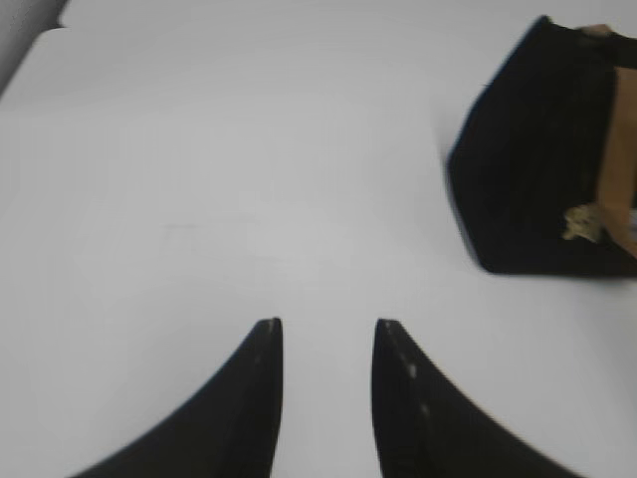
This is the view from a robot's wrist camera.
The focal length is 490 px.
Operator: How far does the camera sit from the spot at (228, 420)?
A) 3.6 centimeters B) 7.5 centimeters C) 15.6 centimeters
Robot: B
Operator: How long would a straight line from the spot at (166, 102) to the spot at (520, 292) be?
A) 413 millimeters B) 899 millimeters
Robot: A
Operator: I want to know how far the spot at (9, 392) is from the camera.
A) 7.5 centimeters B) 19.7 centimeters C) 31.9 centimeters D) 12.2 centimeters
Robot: C
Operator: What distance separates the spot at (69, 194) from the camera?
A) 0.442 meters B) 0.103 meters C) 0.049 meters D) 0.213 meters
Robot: A
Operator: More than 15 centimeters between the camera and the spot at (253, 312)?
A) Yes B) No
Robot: A
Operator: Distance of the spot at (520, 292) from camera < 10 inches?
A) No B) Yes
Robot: A
